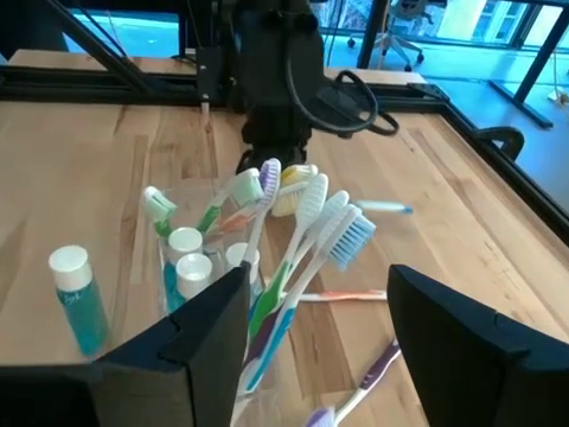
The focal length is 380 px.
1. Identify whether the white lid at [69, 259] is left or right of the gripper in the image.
Left
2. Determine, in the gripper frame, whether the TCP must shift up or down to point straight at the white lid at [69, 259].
Down
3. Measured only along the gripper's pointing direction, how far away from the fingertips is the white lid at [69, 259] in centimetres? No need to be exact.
12 cm
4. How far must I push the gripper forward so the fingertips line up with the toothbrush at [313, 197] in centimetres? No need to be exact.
10 cm
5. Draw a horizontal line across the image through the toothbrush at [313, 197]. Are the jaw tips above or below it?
Below
